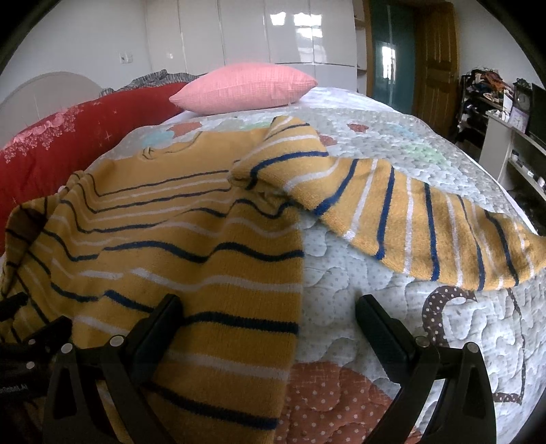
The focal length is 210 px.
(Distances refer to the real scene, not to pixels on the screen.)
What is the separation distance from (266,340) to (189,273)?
0.199ft

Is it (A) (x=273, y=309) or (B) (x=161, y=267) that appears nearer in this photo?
(A) (x=273, y=309)

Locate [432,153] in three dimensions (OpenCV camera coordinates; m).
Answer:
(0.261, -0.129, 0.241)

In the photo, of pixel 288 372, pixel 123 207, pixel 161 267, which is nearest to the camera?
pixel 288 372

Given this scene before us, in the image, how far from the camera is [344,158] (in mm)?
197

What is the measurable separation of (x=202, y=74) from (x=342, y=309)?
2.353 metres

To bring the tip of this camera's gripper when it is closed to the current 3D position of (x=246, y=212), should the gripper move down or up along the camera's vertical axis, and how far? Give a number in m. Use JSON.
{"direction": "up", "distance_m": 0.051}

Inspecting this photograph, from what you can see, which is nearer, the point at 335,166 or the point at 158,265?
the point at 158,265

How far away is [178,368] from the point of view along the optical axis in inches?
2.87

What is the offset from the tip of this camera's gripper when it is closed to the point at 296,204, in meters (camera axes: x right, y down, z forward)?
(0.018, -0.057, 0.015)

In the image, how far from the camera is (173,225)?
140 mm

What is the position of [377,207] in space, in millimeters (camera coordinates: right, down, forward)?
(82, -20, 143)

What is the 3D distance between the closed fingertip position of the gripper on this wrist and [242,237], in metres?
0.039

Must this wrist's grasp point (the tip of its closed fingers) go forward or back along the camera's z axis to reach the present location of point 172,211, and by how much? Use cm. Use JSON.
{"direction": "forward", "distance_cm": 3.7}

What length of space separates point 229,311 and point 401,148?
0.322 metres

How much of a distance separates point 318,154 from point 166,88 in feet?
3.107

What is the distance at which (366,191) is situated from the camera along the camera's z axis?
157mm

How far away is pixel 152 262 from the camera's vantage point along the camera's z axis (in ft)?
0.372

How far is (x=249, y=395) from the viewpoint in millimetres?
63

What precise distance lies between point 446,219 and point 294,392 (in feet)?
0.525

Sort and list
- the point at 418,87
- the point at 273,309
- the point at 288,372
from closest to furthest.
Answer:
the point at 288,372
the point at 273,309
the point at 418,87

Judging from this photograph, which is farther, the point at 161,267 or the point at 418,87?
the point at 418,87

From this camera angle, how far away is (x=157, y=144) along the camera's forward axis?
38.3 centimetres

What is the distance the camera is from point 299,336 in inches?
3.69

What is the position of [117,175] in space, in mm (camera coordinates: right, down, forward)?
(-241, -94, 258)

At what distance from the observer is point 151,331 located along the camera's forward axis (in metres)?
0.071
